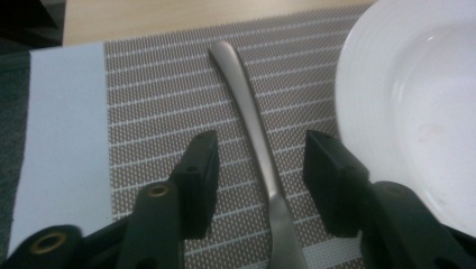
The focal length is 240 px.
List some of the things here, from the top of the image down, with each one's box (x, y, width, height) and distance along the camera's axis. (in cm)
white plate: [336, 0, 140, 236], 13.9 cm
gray woven placemat: [104, 4, 264, 264], 14.8 cm
silver metal knife: [209, 41, 99, 228], 11.4 cm
white paper sheet: [9, 44, 103, 209], 12.6 cm

